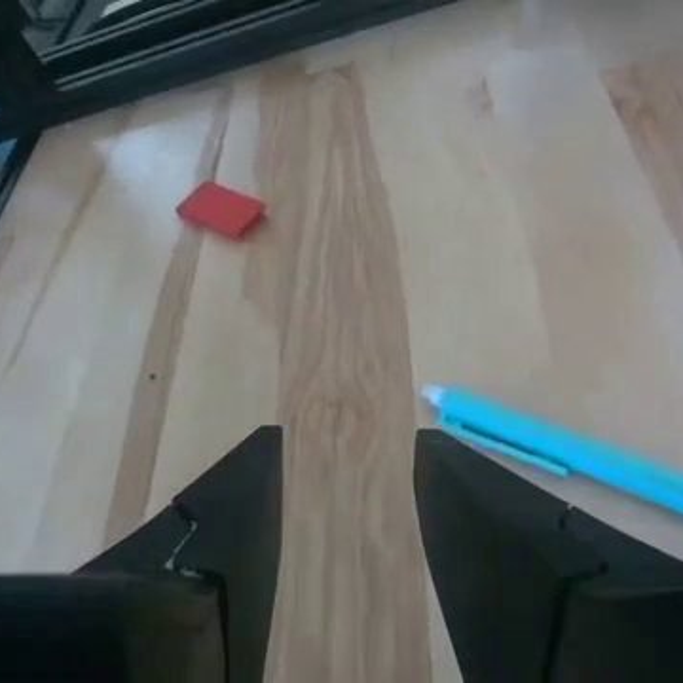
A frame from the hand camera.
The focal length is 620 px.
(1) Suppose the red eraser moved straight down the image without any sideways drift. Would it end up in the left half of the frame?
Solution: Yes.
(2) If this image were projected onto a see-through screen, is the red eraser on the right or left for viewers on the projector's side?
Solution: Left.
